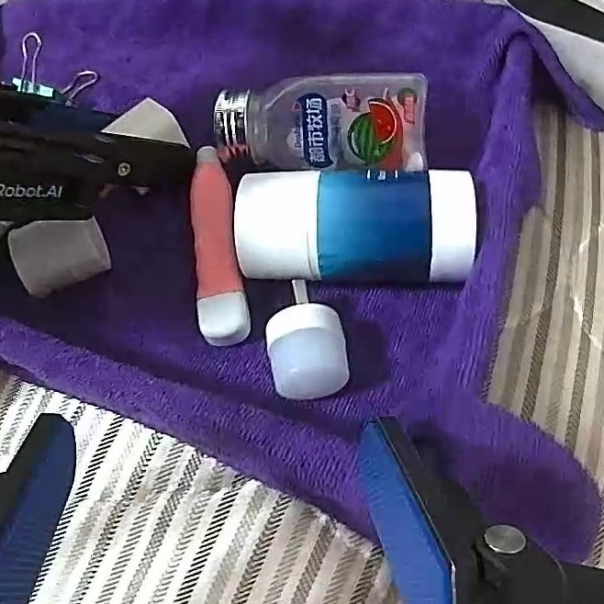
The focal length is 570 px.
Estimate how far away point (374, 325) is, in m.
0.179
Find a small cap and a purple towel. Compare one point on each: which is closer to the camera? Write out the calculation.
Small cap: at (306, 334), depth ≈ 15.9 cm
Purple towel: at (117, 342), depth ≈ 20.1 cm
Comparison: 15.9 < 20.1
Answer: small cap
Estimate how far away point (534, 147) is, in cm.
17.5
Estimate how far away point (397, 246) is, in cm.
16.2
